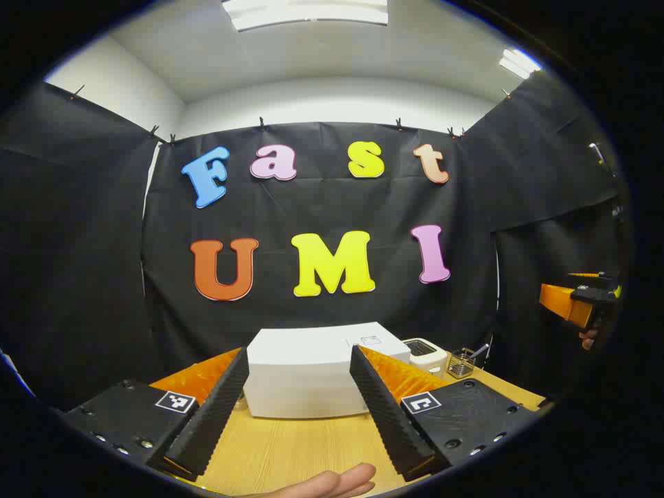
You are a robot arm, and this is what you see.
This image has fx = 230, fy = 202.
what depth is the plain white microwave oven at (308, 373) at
around 383 mm
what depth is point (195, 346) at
around 722 mm
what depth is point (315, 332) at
around 594 mm
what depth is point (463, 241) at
around 932 mm
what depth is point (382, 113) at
around 1087 mm
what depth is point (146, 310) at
around 650 mm
